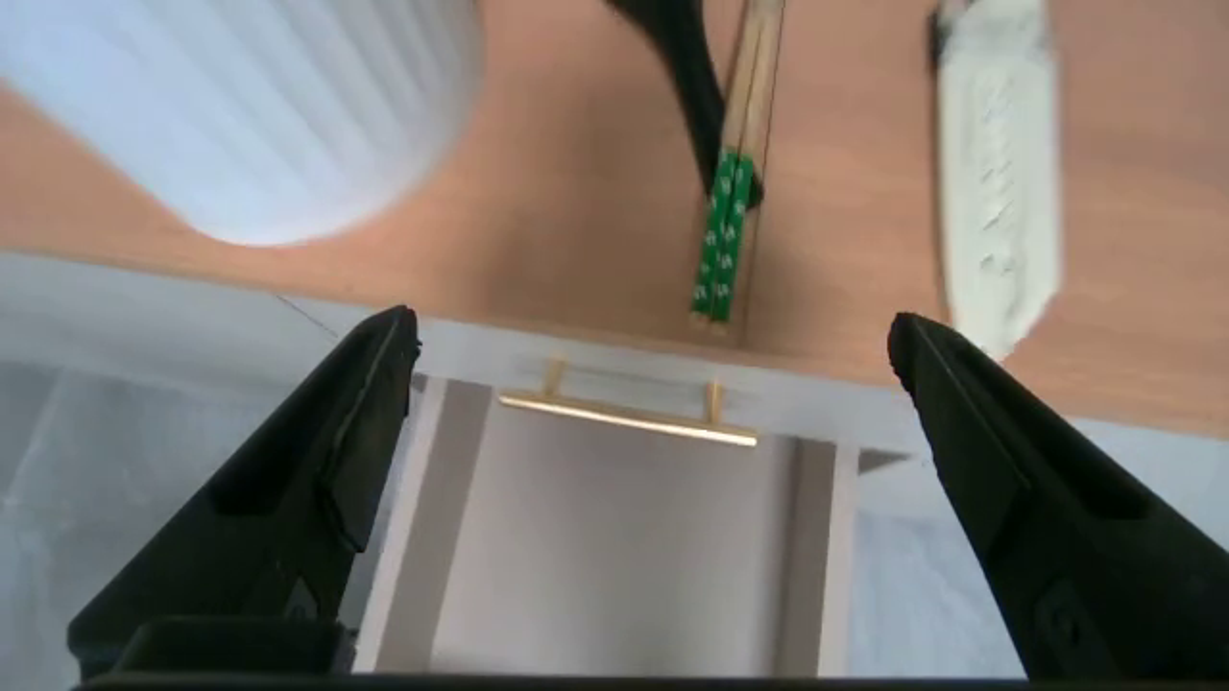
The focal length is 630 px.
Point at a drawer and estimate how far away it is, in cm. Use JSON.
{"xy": [607, 549], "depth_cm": 60.1}
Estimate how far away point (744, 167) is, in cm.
23.3
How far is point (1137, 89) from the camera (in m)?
0.24
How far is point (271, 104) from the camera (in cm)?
19.1
